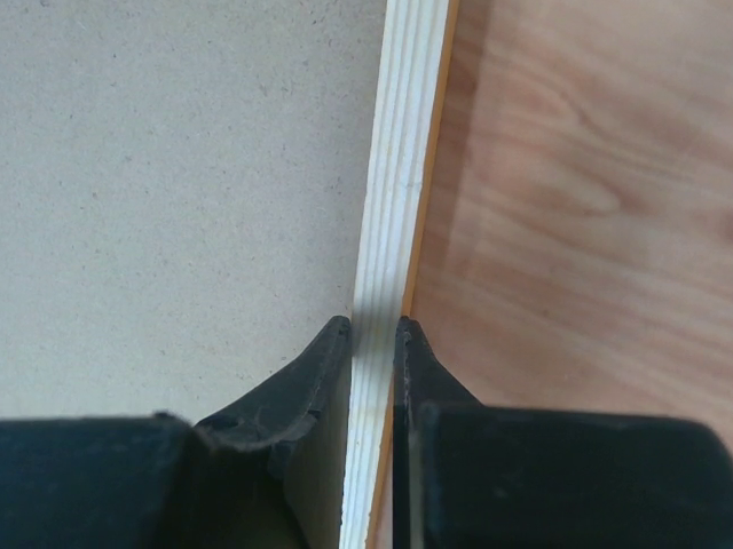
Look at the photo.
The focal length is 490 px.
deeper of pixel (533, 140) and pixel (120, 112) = pixel (120, 112)
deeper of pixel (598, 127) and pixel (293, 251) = pixel (293, 251)
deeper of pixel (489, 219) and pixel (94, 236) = pixel (94, 236)
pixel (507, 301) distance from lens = 15.0 cm
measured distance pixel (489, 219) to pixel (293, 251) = 6.2 cm
